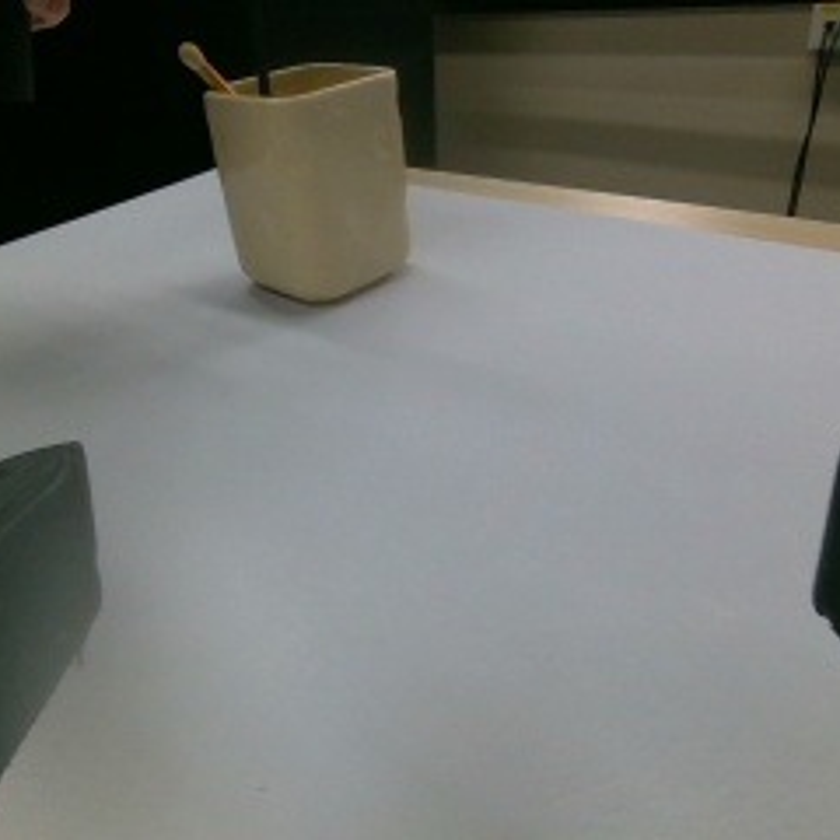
How broad is the cup at column 309, row 141?
Looks like 3.9 in.
